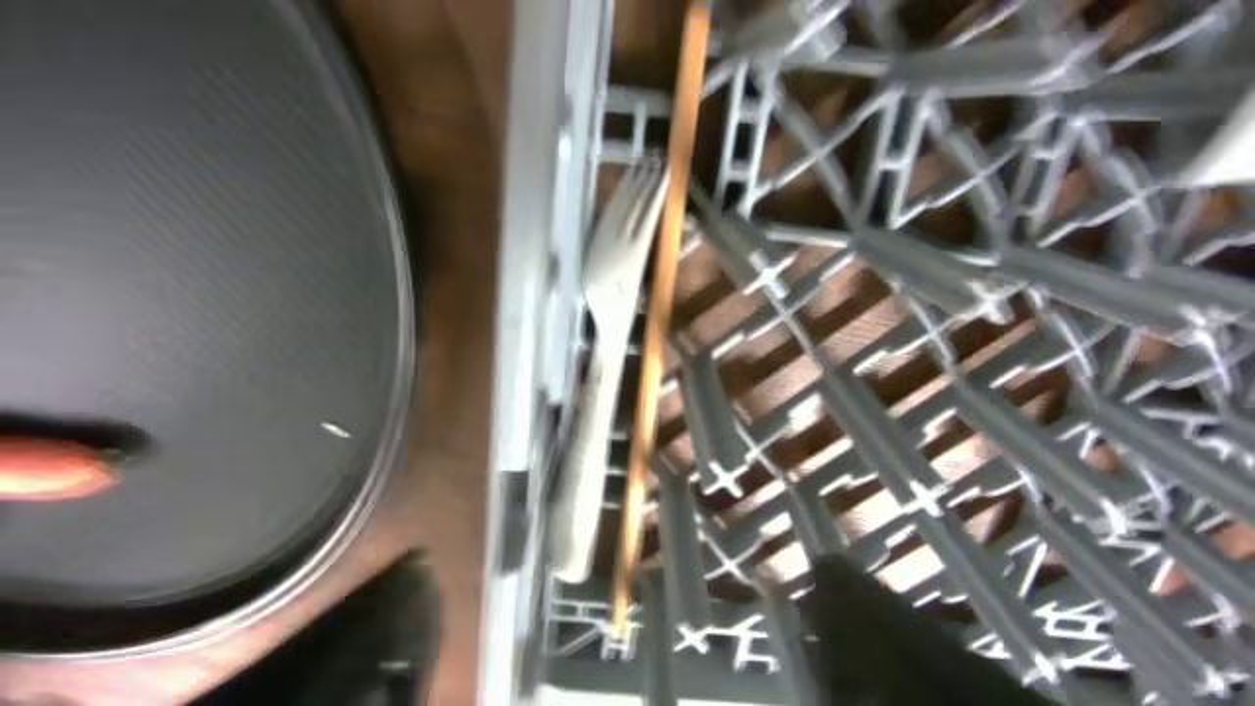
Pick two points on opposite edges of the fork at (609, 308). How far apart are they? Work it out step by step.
Real size ≈ 16.0 cm
Opposite edges: (557, 576), (638, 160)
Size in pixels = √((638 - 557)² + (576 - 160)²) = 424 px
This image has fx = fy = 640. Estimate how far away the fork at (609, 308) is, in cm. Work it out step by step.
Depth = focal length × real size / size in pixels = 640 × 16.0 / 424 = 24.2 cm
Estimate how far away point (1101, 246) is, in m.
0.23
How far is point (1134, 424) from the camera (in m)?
0.23
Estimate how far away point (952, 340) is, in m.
0.25
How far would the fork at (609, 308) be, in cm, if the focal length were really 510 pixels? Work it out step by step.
Depth = focal length × real size / size in pixels = 510 × 16.0 / 424 = 19.2 cm
